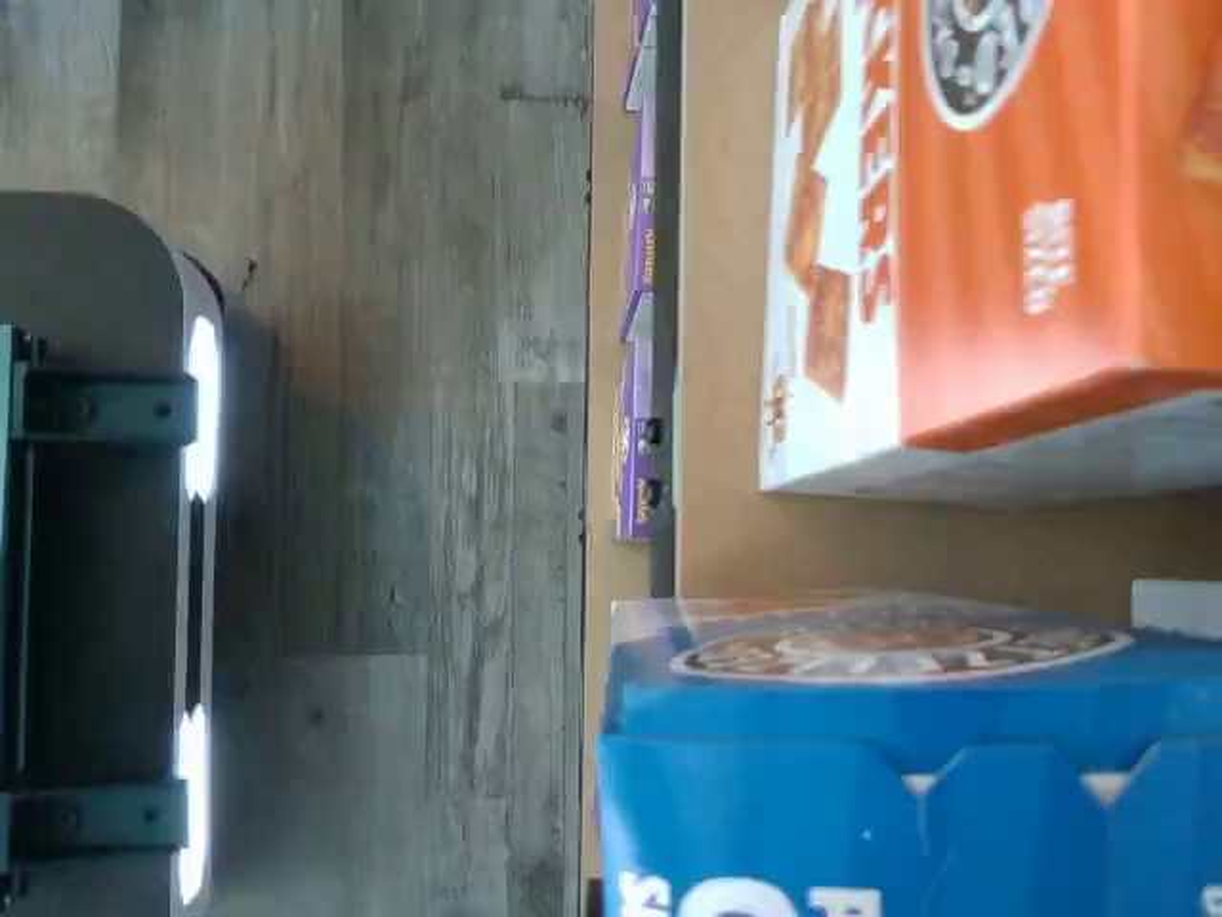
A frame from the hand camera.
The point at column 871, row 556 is 0.000 metres above the shelf.
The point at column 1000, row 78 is 0.174 metres above the shelf.
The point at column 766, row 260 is 0.000 metres above the shelf.
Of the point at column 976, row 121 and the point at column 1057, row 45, the point at column 1057, row 45 is higher.
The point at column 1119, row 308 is 0.204 metres above the shelf.
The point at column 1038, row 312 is 0.185 metres above the shelf.
